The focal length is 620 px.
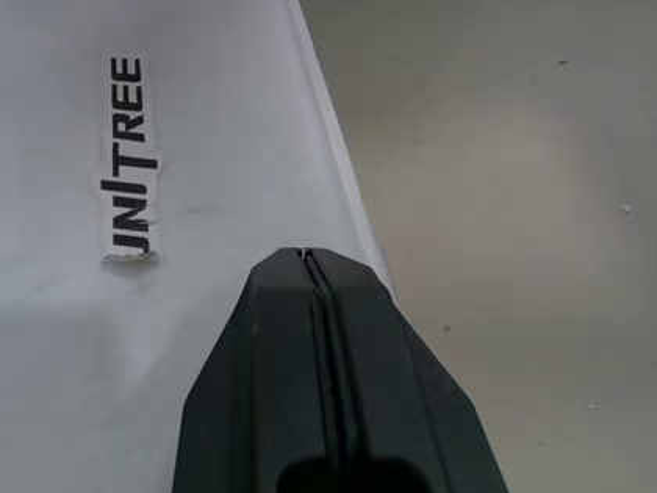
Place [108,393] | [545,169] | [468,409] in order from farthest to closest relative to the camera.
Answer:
[545,169] → [108,393] → [468,409]

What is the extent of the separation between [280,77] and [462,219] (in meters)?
0.05

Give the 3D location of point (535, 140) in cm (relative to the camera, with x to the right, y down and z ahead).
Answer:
(5.1, -2.7, 15.8)

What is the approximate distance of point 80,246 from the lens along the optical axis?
10.3 cm

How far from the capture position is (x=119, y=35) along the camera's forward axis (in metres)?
0.13

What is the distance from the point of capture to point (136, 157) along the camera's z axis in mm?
112

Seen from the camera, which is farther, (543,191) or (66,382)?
(543,191)

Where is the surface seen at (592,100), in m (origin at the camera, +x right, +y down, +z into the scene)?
(0.068, -0.038, 0.167)

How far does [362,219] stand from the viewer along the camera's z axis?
126mm

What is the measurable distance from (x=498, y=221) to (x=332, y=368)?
0.295 feet

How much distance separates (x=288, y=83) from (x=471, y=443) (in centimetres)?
9.0

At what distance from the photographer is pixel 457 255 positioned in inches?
5.40

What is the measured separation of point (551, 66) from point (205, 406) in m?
0.15

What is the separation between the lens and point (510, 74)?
16.7 cm

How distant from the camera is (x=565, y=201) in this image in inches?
5.90

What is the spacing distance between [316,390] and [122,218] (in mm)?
59

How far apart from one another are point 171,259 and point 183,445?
4.7cm

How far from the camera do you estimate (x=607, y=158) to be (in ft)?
0.52

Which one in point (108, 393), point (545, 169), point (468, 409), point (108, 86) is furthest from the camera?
point (545, 169)

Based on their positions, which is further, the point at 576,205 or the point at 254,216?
the point at 576,205

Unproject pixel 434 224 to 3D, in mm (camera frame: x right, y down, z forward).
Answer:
(23, -5, 137)

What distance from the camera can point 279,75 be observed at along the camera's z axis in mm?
132
